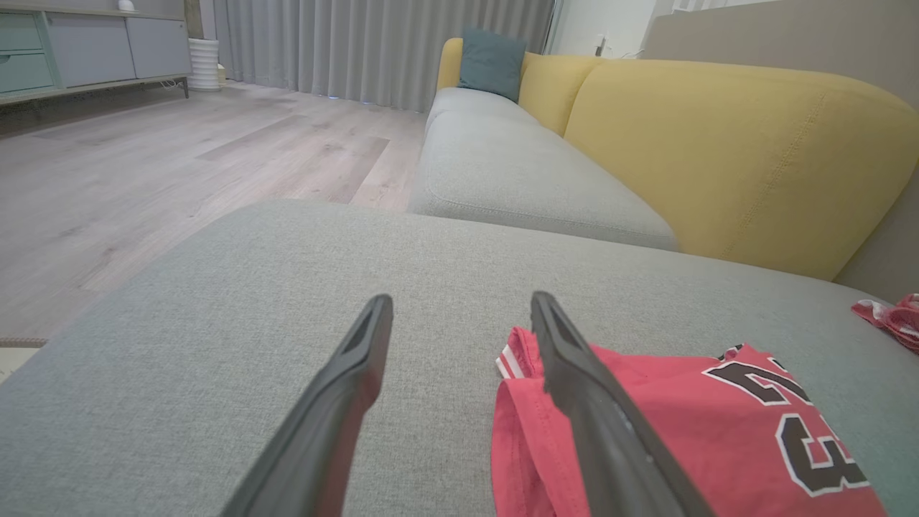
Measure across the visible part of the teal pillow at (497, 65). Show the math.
Real size ~ 44.0 cm
Endpoints: (461, 60), (521, 69)
Size in pixels = sqrt((521 - 461)**2 + (69 - 60)**2) = 61 px
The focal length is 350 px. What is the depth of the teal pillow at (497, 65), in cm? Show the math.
Distance from the camera = focal length * real size / size in pixels = 350 * 44.0 / 61 = 252.5 cm
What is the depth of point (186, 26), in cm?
226.2
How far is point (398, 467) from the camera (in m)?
0.192
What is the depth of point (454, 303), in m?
0.310
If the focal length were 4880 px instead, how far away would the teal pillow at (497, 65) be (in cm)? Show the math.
Distance from the camera = focal length * real size / size in pixels = 4880 * 44.0 / 61 = 3520.0 cm
